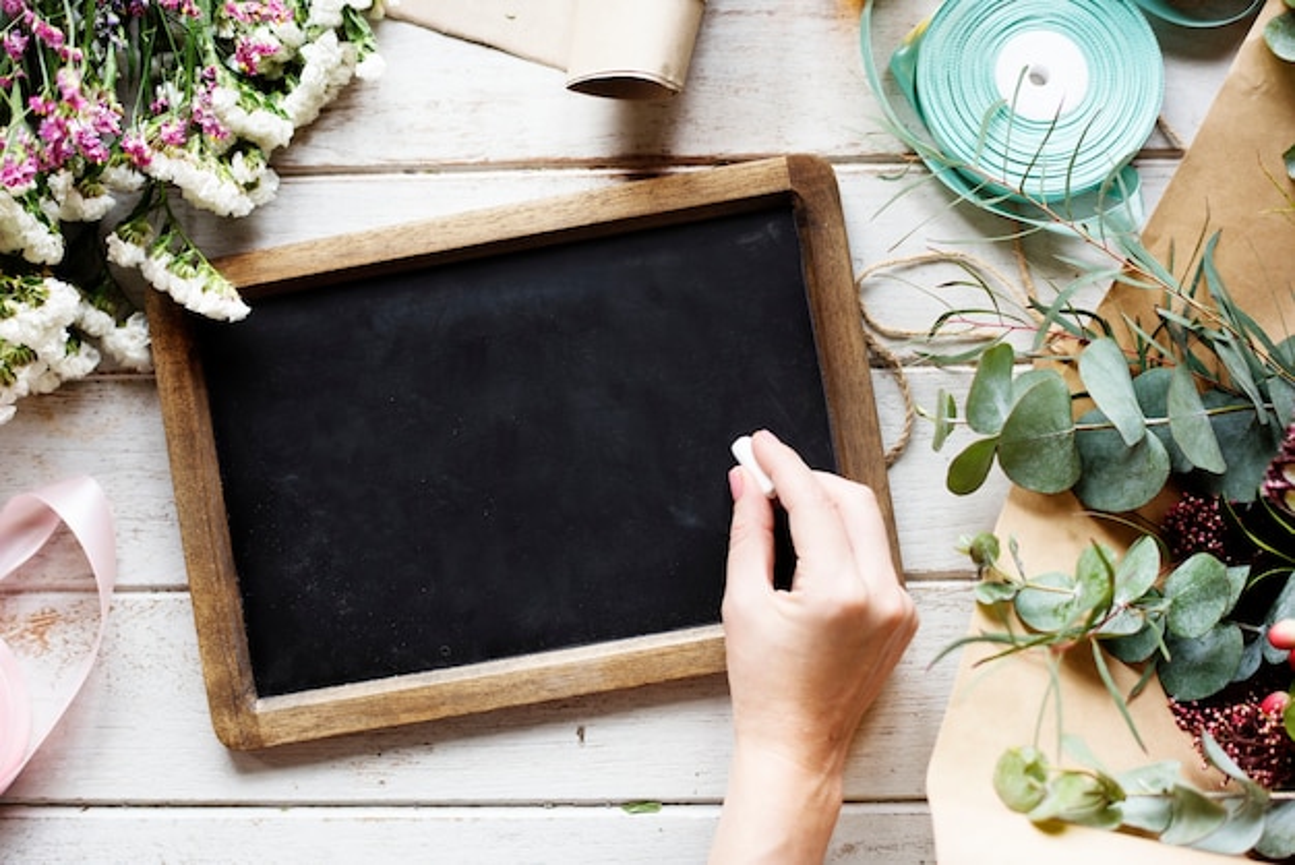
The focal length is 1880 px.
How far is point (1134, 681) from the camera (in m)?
0.784
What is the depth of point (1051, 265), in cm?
84.8
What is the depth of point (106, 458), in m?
0.859
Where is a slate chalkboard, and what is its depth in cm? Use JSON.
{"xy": [493, 450], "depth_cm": 83.2}
